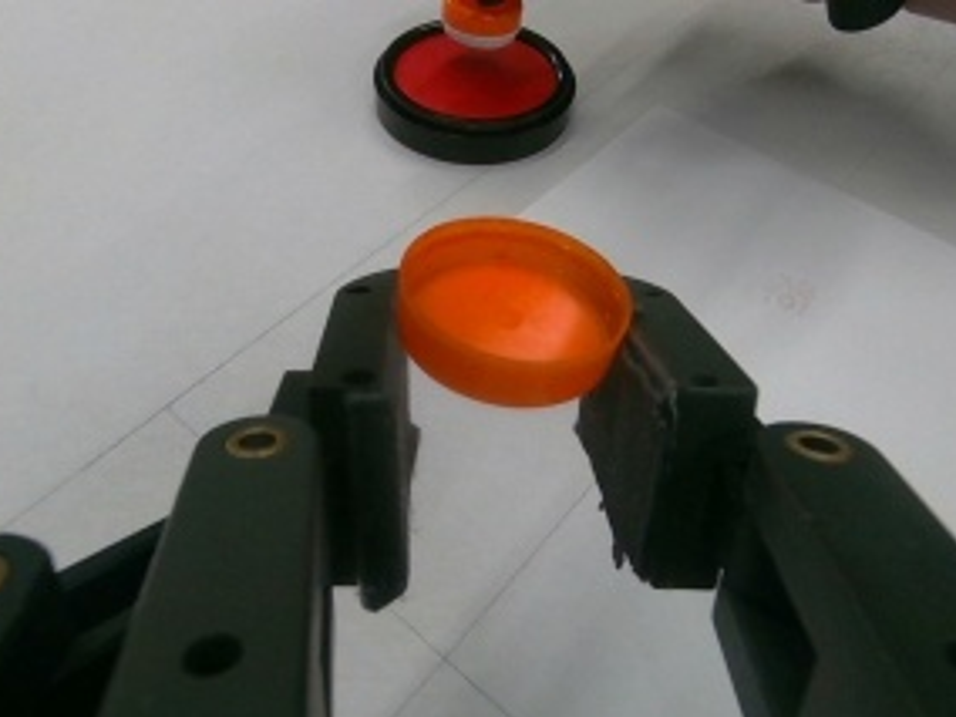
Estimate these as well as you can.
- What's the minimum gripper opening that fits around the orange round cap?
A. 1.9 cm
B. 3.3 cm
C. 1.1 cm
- B.
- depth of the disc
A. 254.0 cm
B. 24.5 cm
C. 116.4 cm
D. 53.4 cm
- B.
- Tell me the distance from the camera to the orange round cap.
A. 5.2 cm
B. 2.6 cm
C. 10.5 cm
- C.
